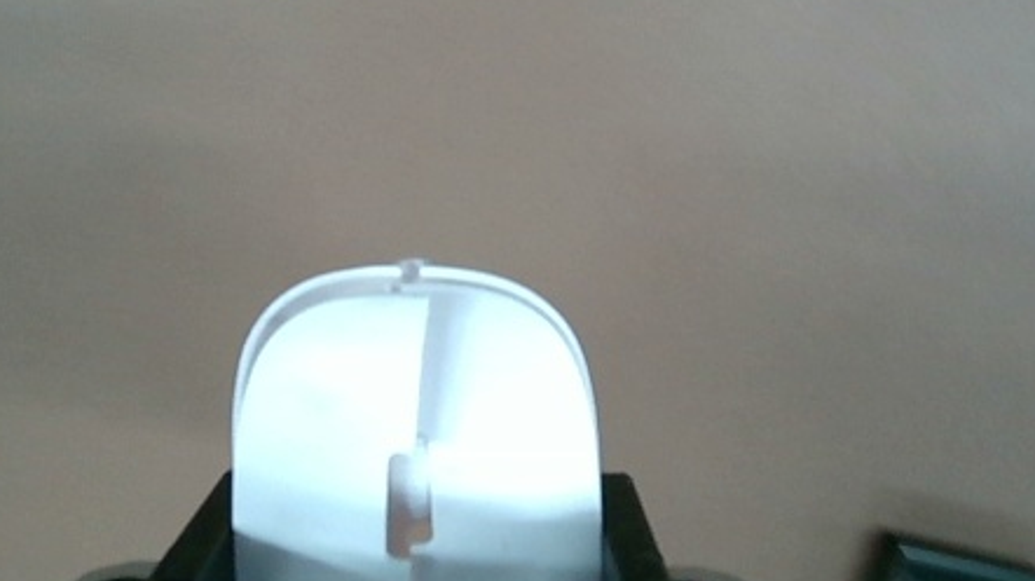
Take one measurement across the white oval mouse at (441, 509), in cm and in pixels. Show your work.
Real size ≈ 5.3 cm
Opposite edges: (235, 512), (598, 507)
Apparent size = √((598 - 235)² + (512 - 507)²) = 363 px
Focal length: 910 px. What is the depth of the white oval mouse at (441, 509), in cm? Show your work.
Depth = focal length · real size / apparent size = 910 · 5.3 / 363 = 13.3 cm
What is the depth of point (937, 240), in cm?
36.4
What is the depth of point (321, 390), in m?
0.129
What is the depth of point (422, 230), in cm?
36.3
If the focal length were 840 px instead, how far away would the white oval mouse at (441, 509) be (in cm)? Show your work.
Depth = focal length · real size / apparent size = 840 · 5.3 / 363 = 12.3 cm
